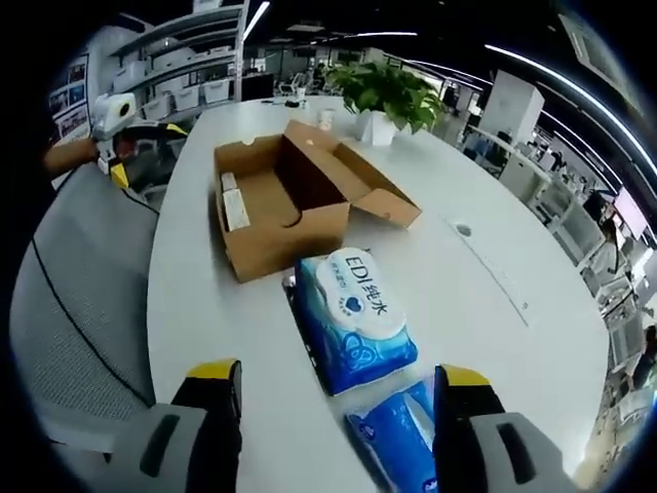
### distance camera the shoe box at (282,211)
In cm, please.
36 cm

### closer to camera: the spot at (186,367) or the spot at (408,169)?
the spot at (186,367)

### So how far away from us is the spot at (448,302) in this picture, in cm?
29 cm

